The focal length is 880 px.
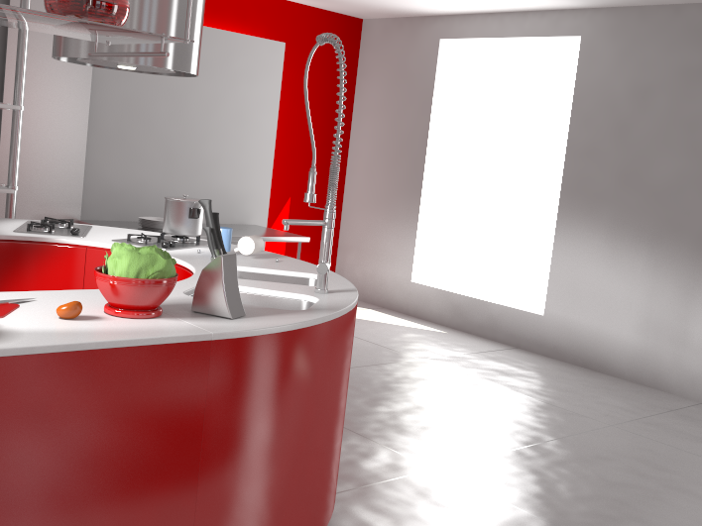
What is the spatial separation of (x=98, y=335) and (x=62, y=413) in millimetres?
205

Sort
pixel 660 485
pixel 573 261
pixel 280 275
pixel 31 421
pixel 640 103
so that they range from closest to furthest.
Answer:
pixel 31 421, pixel 280 275, pixel 660 485, pixel 640 103, pixel 573 261

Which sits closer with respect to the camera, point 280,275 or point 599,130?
point 280,275

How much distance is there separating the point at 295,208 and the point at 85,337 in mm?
5893

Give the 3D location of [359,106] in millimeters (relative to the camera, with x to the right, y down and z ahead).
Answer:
(78, -1464, 8174)

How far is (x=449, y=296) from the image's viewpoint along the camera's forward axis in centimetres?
738

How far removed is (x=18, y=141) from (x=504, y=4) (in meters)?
3.62

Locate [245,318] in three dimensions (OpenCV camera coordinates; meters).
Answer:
(-0.31, 0.16, 2.55)

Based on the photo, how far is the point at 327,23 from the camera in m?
7.86

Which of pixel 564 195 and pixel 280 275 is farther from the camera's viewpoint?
pixel 564 195

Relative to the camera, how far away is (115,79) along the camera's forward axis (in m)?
6.28

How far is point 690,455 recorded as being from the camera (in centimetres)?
465

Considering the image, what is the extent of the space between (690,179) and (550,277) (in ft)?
4.24

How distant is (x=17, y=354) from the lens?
6.50 ft

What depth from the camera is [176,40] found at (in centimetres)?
220

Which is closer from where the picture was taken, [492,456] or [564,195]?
[492,456]

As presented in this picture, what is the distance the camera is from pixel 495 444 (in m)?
4.47

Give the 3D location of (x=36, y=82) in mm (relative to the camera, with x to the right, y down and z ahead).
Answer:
(-2102, -1205, 5837)

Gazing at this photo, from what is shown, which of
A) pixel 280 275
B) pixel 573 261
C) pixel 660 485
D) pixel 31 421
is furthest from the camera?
pixel 573 261

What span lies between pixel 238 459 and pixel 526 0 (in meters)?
4.84

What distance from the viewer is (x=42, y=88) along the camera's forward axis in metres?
5.87

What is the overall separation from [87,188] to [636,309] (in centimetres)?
396

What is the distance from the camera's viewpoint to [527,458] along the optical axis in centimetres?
432
